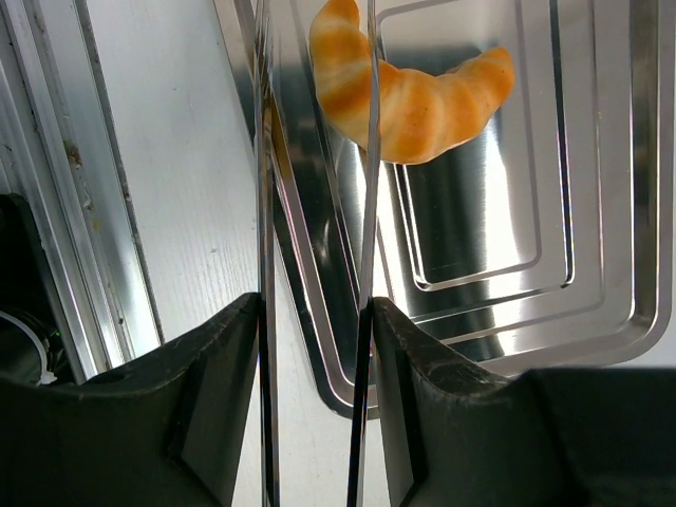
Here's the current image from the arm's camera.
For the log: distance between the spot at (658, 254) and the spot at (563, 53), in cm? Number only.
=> 15.1
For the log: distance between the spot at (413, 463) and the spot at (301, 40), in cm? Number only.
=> 23.8
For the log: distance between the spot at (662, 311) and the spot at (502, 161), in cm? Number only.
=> 16.4
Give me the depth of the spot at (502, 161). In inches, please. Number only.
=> 10.5
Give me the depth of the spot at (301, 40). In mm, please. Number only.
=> 242
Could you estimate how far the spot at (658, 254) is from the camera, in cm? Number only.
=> 28.1
